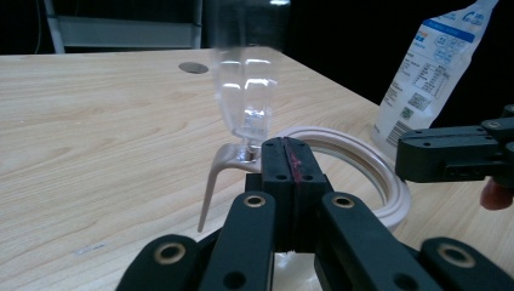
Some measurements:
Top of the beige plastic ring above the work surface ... 0.093 m
